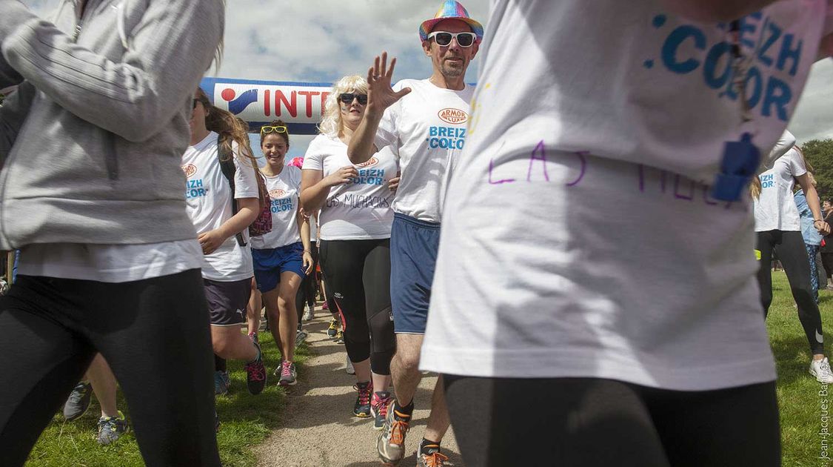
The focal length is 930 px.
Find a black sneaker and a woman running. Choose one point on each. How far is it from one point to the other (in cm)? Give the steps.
Black sneaker: pixel (255, 373), depth ≈ 437.6 cm
Woman running: pixel (355, 241), depth ≈ 396.8 cm
Gap across the image ≈ 80.0 cm
Depth gap = 437.6 − 396.8 = 40.8 cm
Straight-line distance = √(gap across the image² + depth gap²) = √(80.0² + 40.8²) = 89.8 cm
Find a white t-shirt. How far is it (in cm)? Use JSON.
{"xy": [109, 261], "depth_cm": 218.8}
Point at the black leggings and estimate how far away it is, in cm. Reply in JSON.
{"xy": [362, 297], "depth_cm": 397.8}
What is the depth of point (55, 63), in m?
2.129
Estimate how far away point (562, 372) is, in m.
1.807
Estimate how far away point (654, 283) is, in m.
1.844
